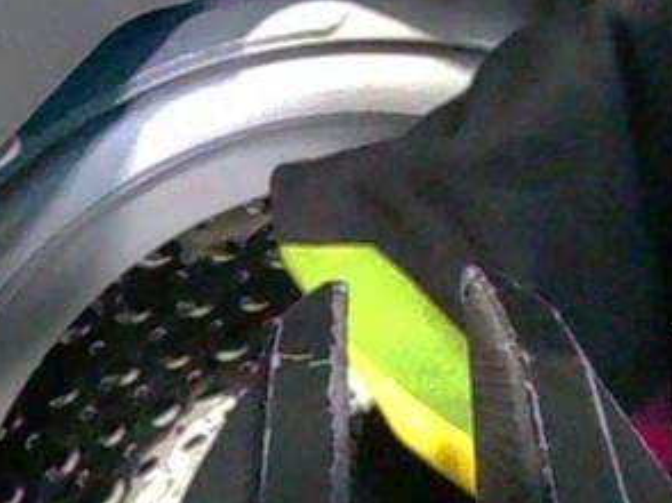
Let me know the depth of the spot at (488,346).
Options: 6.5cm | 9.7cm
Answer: 9.7cm
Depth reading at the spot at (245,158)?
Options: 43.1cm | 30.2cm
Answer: 43.1cm
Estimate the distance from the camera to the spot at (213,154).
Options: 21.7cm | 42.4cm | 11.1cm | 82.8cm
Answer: 42.4cm
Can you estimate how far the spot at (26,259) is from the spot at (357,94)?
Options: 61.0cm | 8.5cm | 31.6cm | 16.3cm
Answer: 16.3cm
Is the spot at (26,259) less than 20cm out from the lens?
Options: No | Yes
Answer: No
